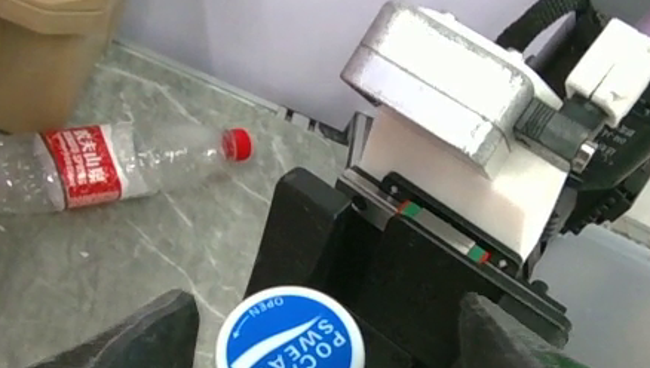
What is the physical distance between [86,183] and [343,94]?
34.8cm

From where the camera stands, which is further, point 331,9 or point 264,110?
point 264,110

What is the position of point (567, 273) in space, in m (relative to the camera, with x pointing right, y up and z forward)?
(0.302, -0.111, 0.777)

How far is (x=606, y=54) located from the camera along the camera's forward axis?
149mm

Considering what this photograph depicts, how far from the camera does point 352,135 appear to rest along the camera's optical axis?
0.778m

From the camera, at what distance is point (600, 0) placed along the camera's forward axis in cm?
21.3

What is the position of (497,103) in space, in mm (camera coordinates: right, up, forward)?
(40, 19, 148)

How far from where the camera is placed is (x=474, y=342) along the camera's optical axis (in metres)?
0.128

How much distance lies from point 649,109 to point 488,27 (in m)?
0.513

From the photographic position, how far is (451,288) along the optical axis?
0.187 m

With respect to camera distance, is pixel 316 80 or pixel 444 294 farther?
pixel 316 80

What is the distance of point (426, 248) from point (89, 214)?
439mm

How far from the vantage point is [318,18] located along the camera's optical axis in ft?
2.337

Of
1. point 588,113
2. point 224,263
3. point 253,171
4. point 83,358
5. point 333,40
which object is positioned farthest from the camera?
point 333,40

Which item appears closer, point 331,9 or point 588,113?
point 588,113

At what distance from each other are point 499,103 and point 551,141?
1.7cm

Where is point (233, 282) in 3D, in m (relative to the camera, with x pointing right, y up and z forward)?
(-0.081, -0.089, 0.573)

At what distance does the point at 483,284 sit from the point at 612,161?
76 mm

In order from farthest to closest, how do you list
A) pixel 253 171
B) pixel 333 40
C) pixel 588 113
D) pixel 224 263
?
pixel 333 40, pixel 253 171, pixel 224 263, pixel 588 113

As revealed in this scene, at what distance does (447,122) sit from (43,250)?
1.489ft

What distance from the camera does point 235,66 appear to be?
770mm

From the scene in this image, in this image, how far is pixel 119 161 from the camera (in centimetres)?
54.8

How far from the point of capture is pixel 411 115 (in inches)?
6.02
